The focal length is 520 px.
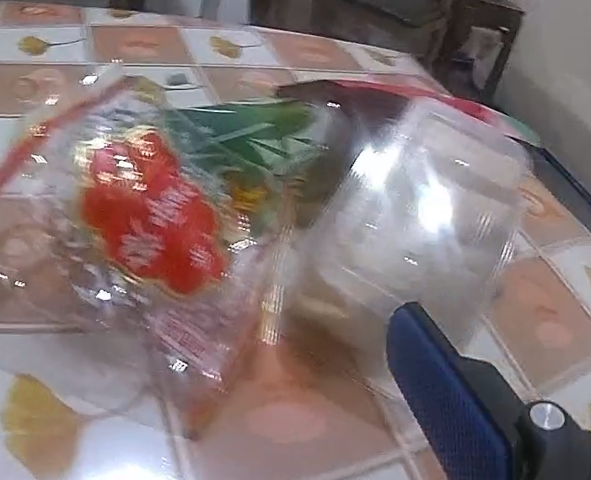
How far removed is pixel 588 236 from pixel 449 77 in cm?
167.1

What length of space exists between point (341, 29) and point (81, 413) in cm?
145.2

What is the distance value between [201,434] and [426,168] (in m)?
0.163

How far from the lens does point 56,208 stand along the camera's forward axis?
0.185 meters

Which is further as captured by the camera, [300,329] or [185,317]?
[300,329]

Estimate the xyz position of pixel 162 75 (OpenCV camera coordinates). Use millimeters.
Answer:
(-116, -147, 435)

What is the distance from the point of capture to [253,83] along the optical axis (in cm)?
46.3

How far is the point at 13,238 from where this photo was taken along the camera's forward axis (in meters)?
0.247

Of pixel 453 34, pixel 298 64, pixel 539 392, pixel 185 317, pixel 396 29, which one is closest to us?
pixel 185 317

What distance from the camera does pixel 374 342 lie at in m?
0.230

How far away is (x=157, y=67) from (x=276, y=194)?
0.253m

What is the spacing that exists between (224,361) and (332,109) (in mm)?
166

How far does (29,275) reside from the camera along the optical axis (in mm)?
234

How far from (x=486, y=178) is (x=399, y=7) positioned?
3.357 ft

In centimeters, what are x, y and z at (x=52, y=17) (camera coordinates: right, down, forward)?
(-25.7, -24.1, 47.9)

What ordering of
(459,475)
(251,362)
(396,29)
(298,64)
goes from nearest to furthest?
(459,475), (251,362), (298,64), (396,29)

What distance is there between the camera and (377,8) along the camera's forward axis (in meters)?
1.080

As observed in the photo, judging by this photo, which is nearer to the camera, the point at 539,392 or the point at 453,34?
the point at 539,392

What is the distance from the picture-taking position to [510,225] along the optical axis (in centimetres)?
24.7

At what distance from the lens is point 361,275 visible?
226mm

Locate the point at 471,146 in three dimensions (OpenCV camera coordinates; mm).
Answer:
(95, -46, 263)

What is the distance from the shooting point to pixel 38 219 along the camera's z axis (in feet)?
0.865

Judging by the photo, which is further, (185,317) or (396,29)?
(396,29)
